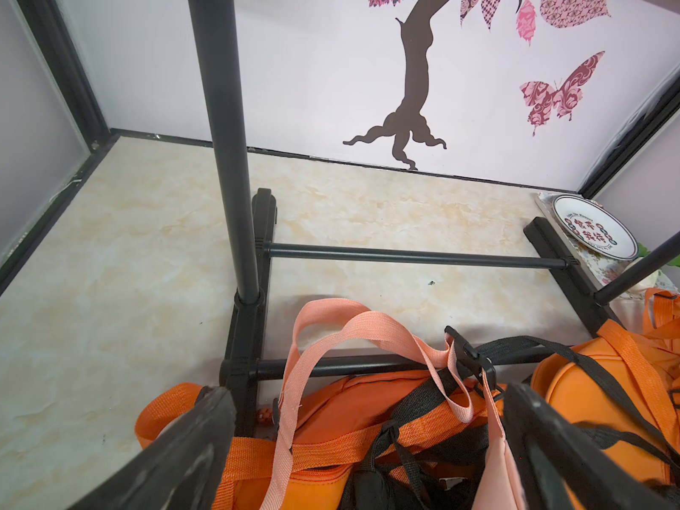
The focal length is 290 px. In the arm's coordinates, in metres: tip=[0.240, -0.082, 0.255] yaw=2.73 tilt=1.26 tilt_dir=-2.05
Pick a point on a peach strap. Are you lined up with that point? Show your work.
Peach strap: pixel (366, 324)
Where the gripper would land if it went straight down: (315, 486)
Error right in the image ≈ 0.039 m
Error up in the image ≈ 0.131 m
Image right, in the arm's axes = (cos(yaw), sin(yaw)) = (cos(2.73), sin(2.73)) = (-0.916, 0.400)
Image up, in the arm's axes = (-sin(yaw), cos(yaw)) = (-0.400, -0.916)
Move = error right × image right + error up × image up = 0.039 × (-0.916, 0.400) + 0.131 × (-0.400, -0.916) = (-0.088, -0.104) m
Target = tip + move = (0.240, -0.082) + (-0.088, -0.104) = (0.152, -0.186) m
Distance to move = √((-0.088)² + (-0.104)²) = 0.136 m
Lined up (within 0.02 m)? 0.136 ≥ 0.02, so no
